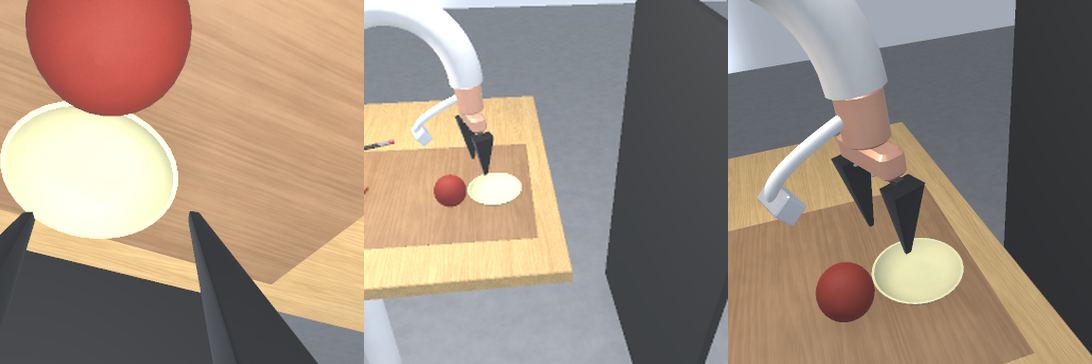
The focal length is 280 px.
**What's the z-distance of pixel (191, 335) from the camera? Measure in inches.**
23.4 inches

**Along the viewing direction, how far away is the bowl @ (88, 171)? Measure in inches.**
7.4 inches

**how far the ball @ (108, 24) from the bowl @ (88, 171)
Measure in inches.**
4.9 inches

**What's the straight distance from pixel (57, 247) over to pixel (142, 293)? Measure in inches.**
15.7 inches

**Could you check if the ball @ (108, 24) is closer to the camera than 5 inches? Return a boolean.**
true

